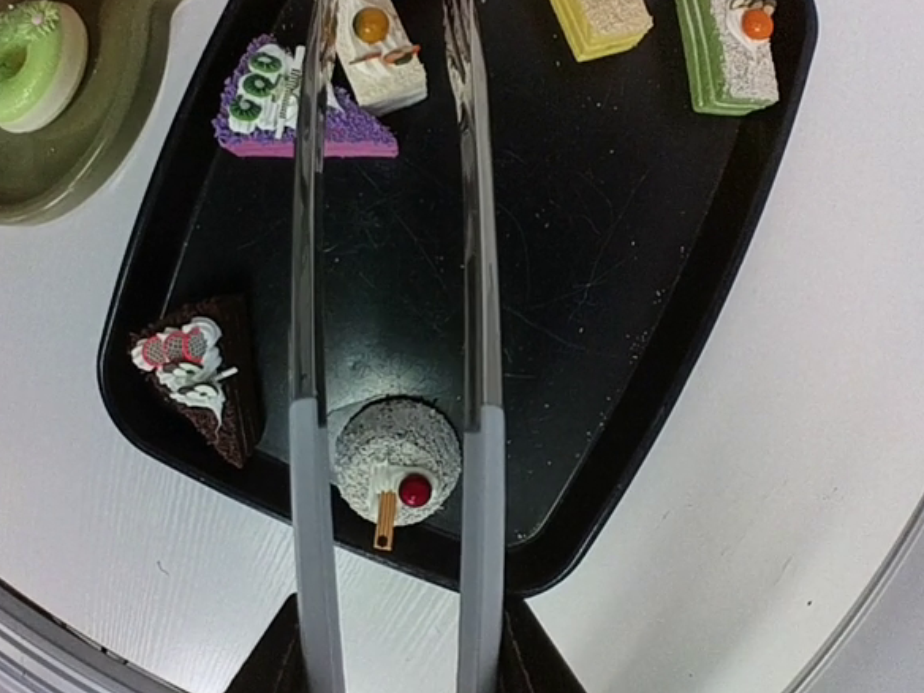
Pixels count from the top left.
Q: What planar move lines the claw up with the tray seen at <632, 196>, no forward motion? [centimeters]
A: Right: 10.0 cm / up: 4.7 cm.
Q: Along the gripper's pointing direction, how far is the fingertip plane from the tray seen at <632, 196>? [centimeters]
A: Approx. 16.2 cm.
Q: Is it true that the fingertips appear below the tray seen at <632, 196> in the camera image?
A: Yes.
